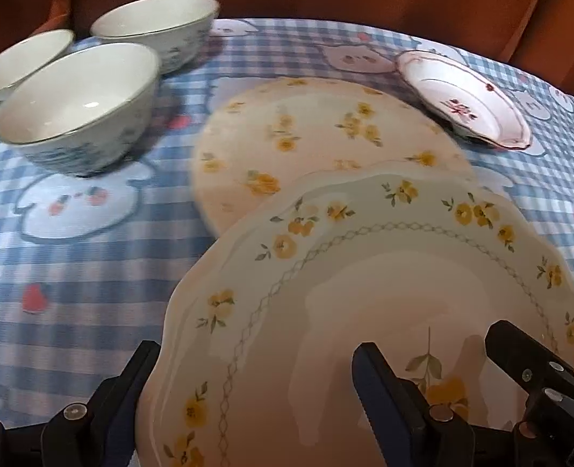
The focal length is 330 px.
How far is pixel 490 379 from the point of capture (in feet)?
0.425

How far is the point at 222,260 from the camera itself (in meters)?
0.112

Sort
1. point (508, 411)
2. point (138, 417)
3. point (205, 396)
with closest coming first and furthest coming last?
point (138, 417) → point (205, 396) → point (508, 411)

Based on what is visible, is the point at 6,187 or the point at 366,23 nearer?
the point at 6,187

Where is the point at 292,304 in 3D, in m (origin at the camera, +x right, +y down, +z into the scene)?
(0.002, 0.028, 0.130)

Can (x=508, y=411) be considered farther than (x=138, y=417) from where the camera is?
Yes

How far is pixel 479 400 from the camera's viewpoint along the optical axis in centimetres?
12.4

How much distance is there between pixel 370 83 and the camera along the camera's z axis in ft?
1.107

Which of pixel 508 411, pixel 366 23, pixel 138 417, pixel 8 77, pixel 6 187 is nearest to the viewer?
pixel 138 417

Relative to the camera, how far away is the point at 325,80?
0.869 feet

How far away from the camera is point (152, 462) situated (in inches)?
2.82

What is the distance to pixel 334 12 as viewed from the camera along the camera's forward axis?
16.24 inches

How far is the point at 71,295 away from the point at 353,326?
16.6cm

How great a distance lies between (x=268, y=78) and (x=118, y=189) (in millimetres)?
191

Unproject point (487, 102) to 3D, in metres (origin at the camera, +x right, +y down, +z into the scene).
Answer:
(0.259, -0.171, 0.344)

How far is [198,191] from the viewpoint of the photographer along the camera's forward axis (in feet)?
0.597

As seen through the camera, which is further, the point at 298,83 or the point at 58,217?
the point at 298,83

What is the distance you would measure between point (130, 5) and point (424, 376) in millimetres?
416

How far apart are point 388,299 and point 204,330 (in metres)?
0.082

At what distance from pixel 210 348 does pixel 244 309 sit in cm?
2.0

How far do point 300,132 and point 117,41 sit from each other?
0.178 metres

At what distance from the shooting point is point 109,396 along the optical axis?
0.073 m

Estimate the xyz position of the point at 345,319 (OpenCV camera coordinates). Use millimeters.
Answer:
(25, 36, 135)
